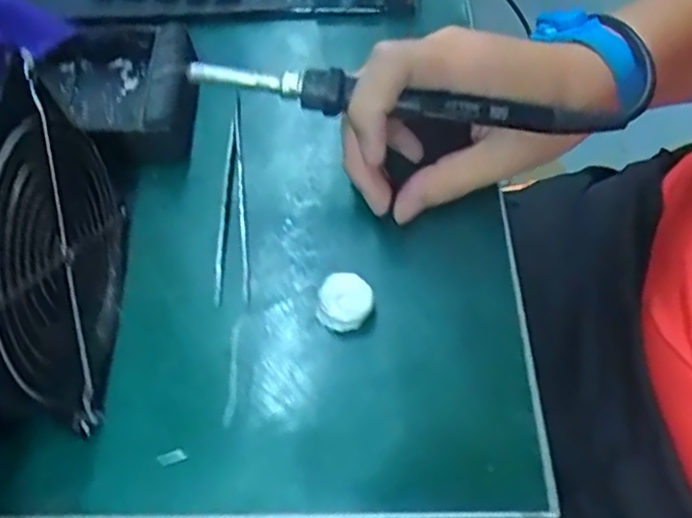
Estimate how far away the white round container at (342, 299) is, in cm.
32.0
